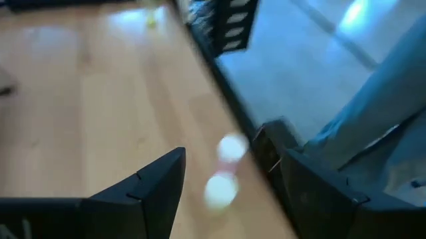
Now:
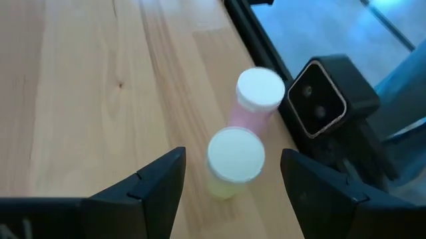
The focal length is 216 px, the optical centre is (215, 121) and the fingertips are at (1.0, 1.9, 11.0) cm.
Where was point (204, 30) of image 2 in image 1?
[196, 95]
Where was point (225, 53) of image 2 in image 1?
[212, 113]
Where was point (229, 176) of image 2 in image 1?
[219, 204]
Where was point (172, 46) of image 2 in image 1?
[174, 109]
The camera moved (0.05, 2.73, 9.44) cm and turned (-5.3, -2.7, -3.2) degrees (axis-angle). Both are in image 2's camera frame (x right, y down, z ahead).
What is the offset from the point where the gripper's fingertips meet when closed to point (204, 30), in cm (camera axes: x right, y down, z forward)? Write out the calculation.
Match in image 1: (196, 95)
Lens distortion: small
With the camera's turn undone = (196, 95) rotated by (5.3, 2.7, 3.2) degrees = (208, 74)
Parallax in y = 74 - 30 = 44 px
Pixels from centre = 74 - 121 = -47 px
Depth = (focal length × move down - pixels from centre × move ahead) / parallax = (216 × 2.73 - (-47) × 9.44) / 44 = (589.68 - (-443.68)) / 44 = 1033.36 / 44 = 23.5 cm
Right of the camera ≈ -1.1 cm
Down from the camera ≈ -10.0 cm
From the fingertips = (right, down, depth) - fingertips = (-1.1, -10.0, 23.5) - (1.0, 1.9, 11.0) = (-2.1, -11.9, 12.5) cm
If I closed now, would that point be between the fingertips? no
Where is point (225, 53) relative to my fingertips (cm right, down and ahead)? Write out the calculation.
Match in image 1: (212, 113)
Lens distortion: small
With the camera's turn undone = (212, 113) rotated by (5.3, 2.7, 3.2) degrees = (223, 93)
Parallax in y = 93 - 53 = 40 px
Pixels from centre = 93 - 121 = -28 px
Depth = (focal length × move down - pixels from centre × move ahead) / parallax = (216 × 2.73 - (-28) × 9.44) / 40 = (589.68 - (-264.32)) / 40 = 854 / 40 = 21.4 cm
Right of the camera = (x - centre x) × depth / focal length = (225 - 215) × 21.4 / 216 = 1.0 cm
Down from the camera = (y - centre y) × depth / focal length = (53 - 121) × 21.4 / 216 = -6.7 cm
From the fingertips = (right, down, depth) - fingertips = (1.0, -6.7, 21.4) - (1.0, 1.9, 11.0) = (0.0, -8.6, 10.4) cm
If I closed now, would that point be between the fingertips? no
